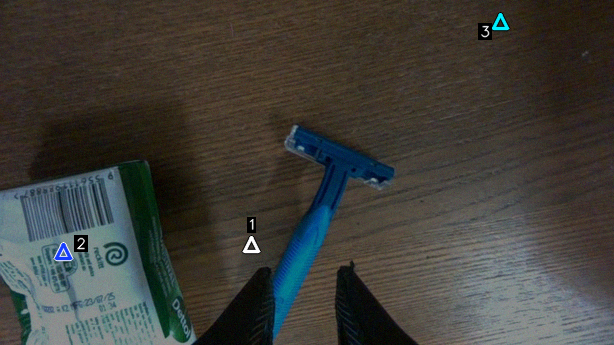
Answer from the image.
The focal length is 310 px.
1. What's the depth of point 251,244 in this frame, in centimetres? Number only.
13.0
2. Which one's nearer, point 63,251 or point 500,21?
point 63,251
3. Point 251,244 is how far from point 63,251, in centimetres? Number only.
6.3
